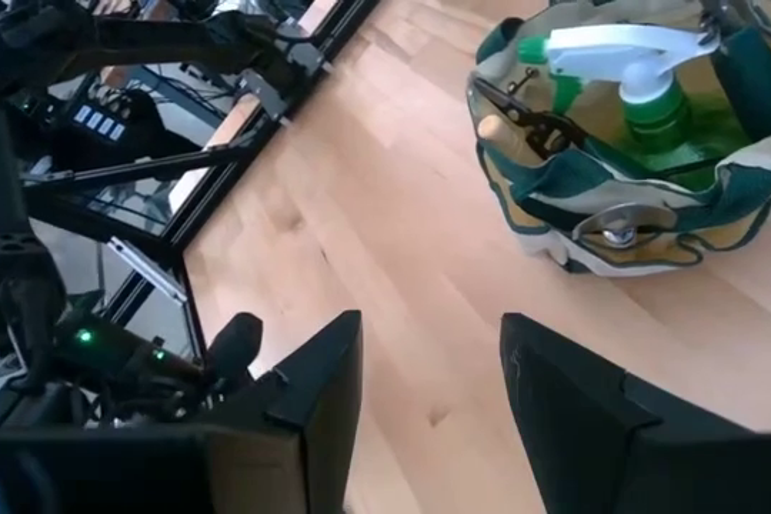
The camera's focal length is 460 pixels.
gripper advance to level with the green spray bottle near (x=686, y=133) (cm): 18.7
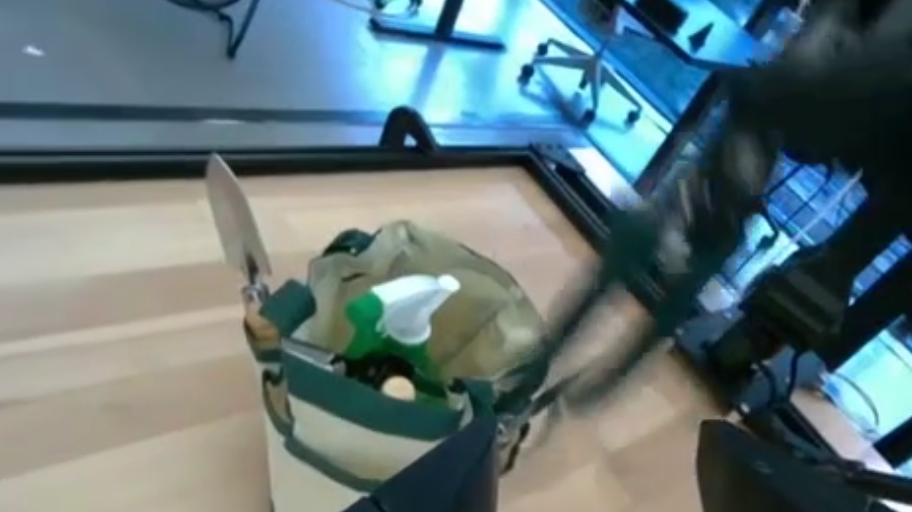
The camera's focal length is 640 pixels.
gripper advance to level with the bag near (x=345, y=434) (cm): 18.1
